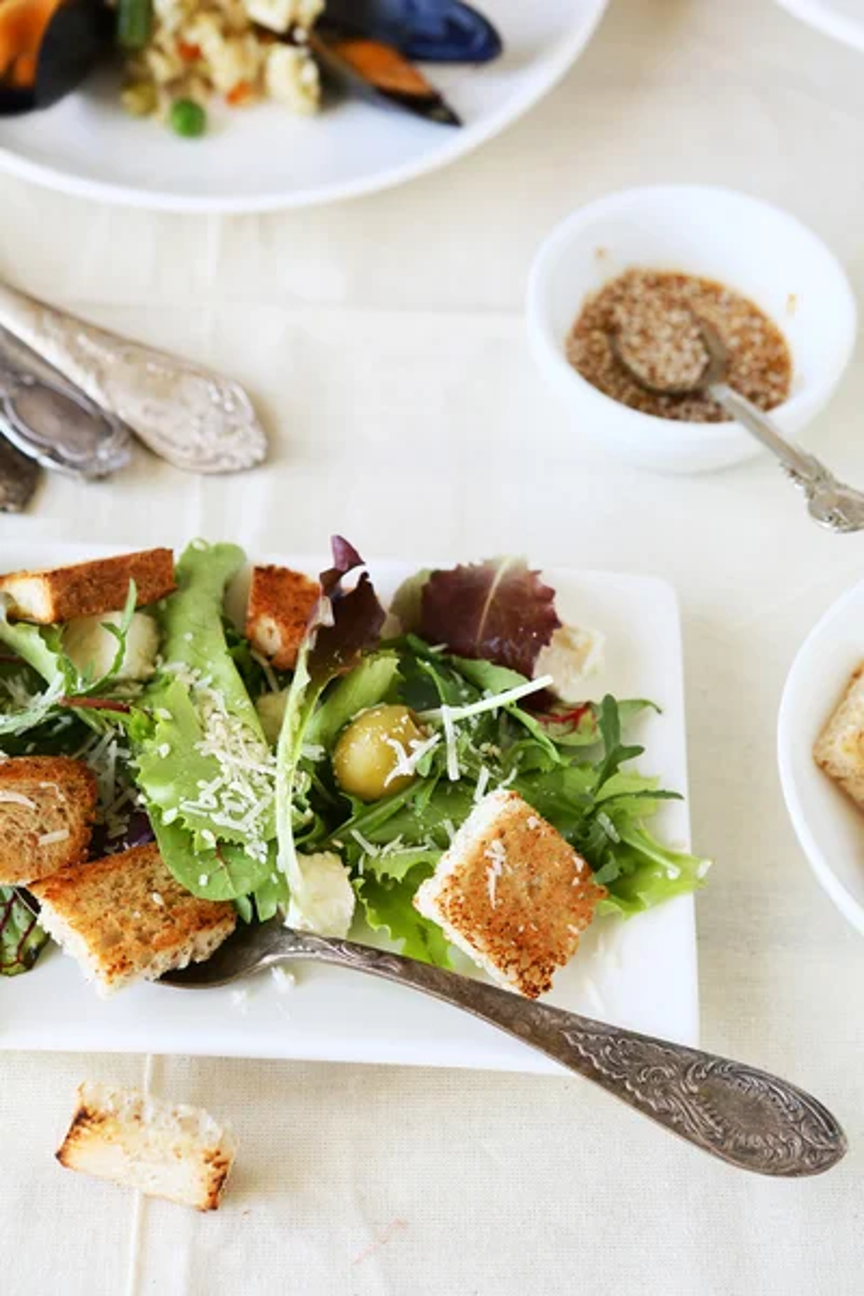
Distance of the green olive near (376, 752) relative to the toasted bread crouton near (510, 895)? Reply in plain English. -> Straight-line distance, the toasted bread crouton near (510, 895) to the green olive near (376, 752): 45 millimetres.
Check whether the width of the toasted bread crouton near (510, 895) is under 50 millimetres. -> yes
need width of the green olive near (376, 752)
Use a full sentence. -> Edge to edge, the green olive near (376, 752) spans 23 millimetres.
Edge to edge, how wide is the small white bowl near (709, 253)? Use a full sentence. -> The real-world width of the small white bowl near (709, 253) is close to 91 millimetres.
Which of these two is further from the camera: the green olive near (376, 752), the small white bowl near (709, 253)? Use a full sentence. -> Of the green olive near (376, 752) and the small white bowl near (709, 253), the one farther from the camera is the small white bowl.
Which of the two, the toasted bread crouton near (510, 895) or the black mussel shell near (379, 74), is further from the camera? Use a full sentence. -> Ranking the toasted bread crouton near (510, 895) and the black mussel shell near (379, 74) by depth, the farther comes out as the black mussel shell.
